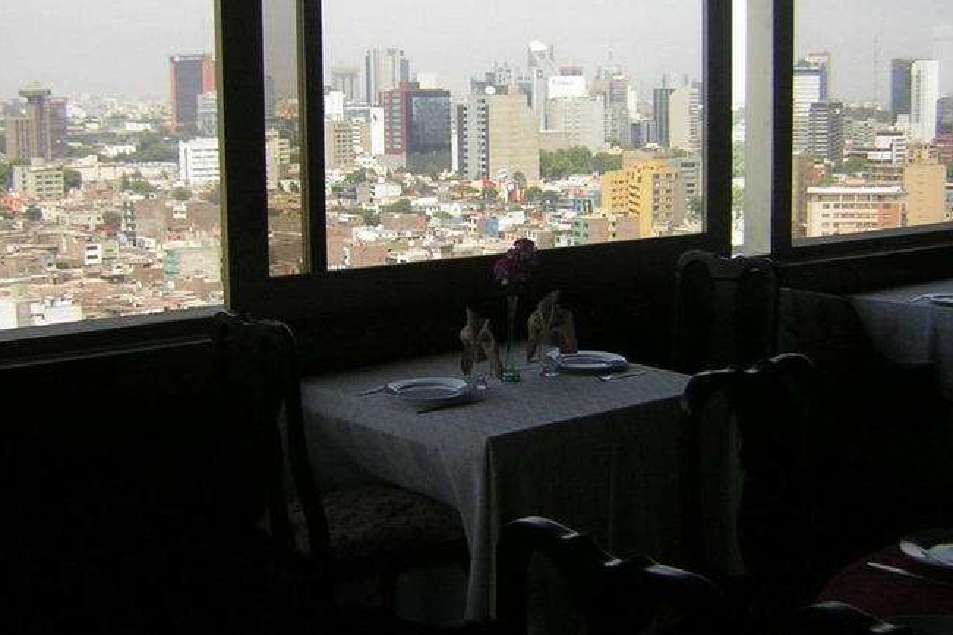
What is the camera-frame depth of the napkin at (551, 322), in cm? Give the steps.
Edge pixels: (558, 290), (527, 362)
Actual span across the view ≈ 25.8 cm
Span in the image = √((558 − 527)² + (362 − 290)²) = 78 px
Focal length ≈ 1370 px
Distance from the camera = focal length × actual span ÷ span in the image = 1370 × 25.8 ÷ 78 = 453.2 cm
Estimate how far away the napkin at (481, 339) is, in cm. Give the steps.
Edge pixels: (469, 308), (470, 375)
Actual span across the view ≈ 21.3 cm
Span in the image = √((470 − 469)² + (375 − 308)²) = 67 px
Distance from the camera = focal length × actual span ÷ span in the image = 1370 × 21.3 ÷ 67 = 435.5 cm
